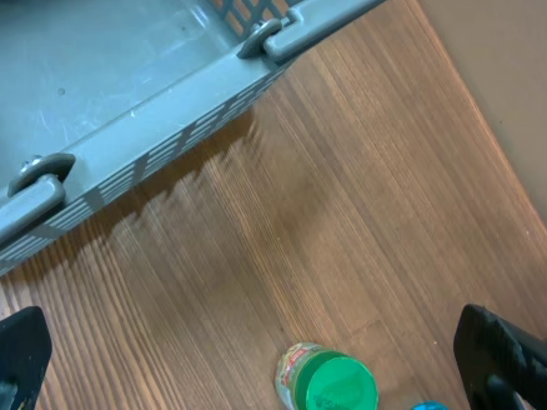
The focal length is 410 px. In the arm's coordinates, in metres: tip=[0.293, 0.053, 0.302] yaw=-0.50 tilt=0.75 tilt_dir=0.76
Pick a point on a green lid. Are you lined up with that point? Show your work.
Green lid: pixel (341, 389)
Where the gripper would land if it went straight down: (162, 298)
Offset right in the picture ≈ 0.144 m
Offset up in the picture ≈ -0.070 m
Picture right, in the arm's axes = (cos(yaw), sin(yaw)) = (cos(-0.50), sin(-0.50)) = (0.878, -0.479)
Picture up, in the arm's axes = (-sin(yaw), cos(yaw)) = (0.479, 0.878)
Move = offset right * picture right + offset up * picture up = 0.144 * (0.878, -0.479) + (-0.070) * (0.479, 0.878) = (0.093, -0.130) m
New position = tip + move = (0.293, 0.053) + (0.093, -0.130) = (0.386, -0.077) m
Length of the move = sqrt(0.093^2 + (-0.130)^2) = 0.160 m
Lined up (within 0.02 m)? 0.160 >= 0.02, so no
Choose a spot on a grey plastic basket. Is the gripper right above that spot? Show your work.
Grey plastic basket: pixel (99, 59)
Where the gripper would land if it went straight down: (162, 298)
Offset right in the picture ≈ -0.077 m
Offset up in the picture ≈ 0.227 m
Picture right, in the arm's axes = (cos(yaw), sin(yaw)) = (cos(-0.50), sin(-0.50)) = (0.878, -0.479)
Picture up, in the arm's axes = (-sin(yaw), cos(yaw)) = (0.479, 0.878)
Move = offset right * picture right + offset up * picture up = -0.077 * (0.878, -0.479) + 0.227 * (0.479, 0.878) = (0.041, 0.236) m
New position = tip + move = (0.293, 0.053) + (0.041, 0.236) = (0.334, 0.289) m
Length of the move = sqrt(0.041^2 + 0.236^2) = 0.240 m
Lined up (within 0.02 m)? 0.240 >= 0.02, so no
